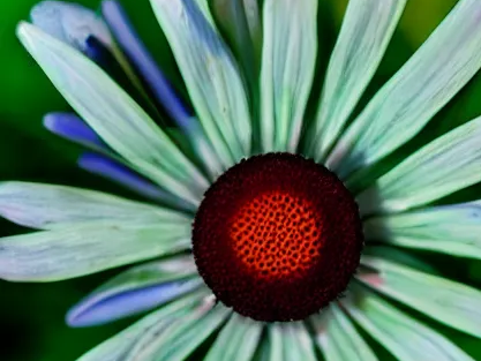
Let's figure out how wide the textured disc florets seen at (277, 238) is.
2.0 centimetres
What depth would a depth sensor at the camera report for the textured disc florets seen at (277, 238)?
16.3 centimetres
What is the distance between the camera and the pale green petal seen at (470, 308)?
16.7 centimetres
